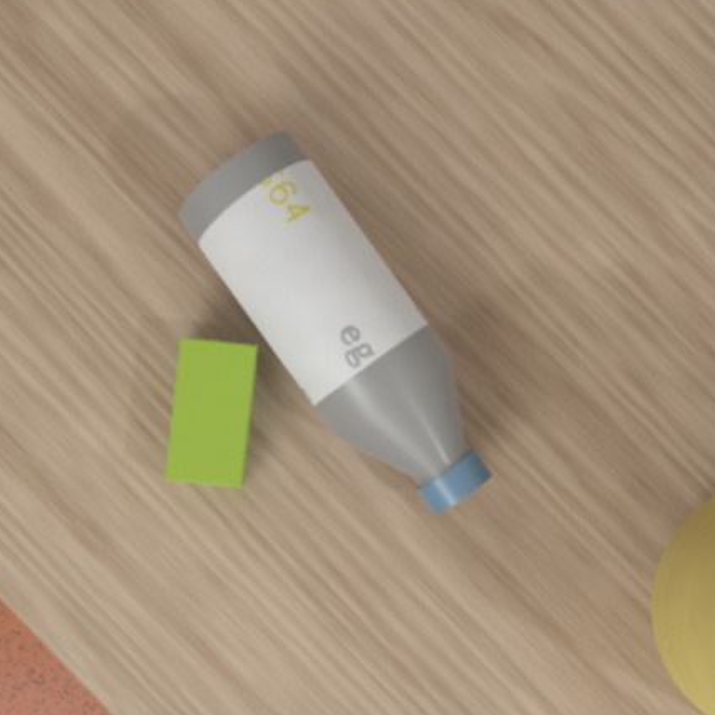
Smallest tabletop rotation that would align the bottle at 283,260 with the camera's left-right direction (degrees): 54
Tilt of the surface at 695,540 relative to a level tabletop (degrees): 89
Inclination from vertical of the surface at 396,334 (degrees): 66
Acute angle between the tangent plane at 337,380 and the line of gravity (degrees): 53
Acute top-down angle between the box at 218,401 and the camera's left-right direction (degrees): 84
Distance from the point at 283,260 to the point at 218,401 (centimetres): 6.9
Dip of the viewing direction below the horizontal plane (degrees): 82
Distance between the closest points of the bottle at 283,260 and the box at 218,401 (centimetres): 0.4
